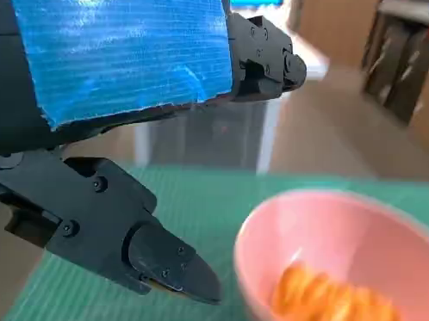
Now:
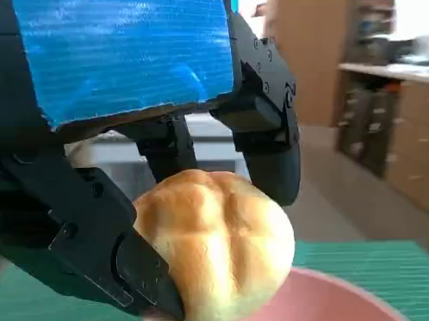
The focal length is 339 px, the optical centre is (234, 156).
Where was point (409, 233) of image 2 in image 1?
[425, 182]
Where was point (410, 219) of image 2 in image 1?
[428, 169]
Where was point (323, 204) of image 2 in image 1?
[344, 148]
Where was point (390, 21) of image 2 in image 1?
out of view
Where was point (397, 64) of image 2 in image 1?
out of view
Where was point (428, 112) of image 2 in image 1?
out of view
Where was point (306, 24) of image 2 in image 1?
out of view
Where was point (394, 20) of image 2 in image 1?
out of view
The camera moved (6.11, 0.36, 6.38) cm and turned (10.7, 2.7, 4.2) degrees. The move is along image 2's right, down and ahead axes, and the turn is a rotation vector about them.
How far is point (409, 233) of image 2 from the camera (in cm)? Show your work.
Match in image 1: (425, 182)
Lens distortion: small
Without the rotation = (425, 182) rotated by (-10.7, -2.7, -4.2) degrees = (413, 232)
Parallax in x = 413 - 409 = 4 px, too small to triangulate
Depth by eye ≈ 190.1 cm
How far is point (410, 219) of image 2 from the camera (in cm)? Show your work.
Match in image 1: (428, 169)
Lens distortion: small
Without the rotation = (428, 169) rotated by (-10.7, -2.7, -4.2) degrees = (414, 219)
Parallax in x = 414 - 410 = 4 px, too small to triangulate
Depth by eye ≈ 207.5 cm
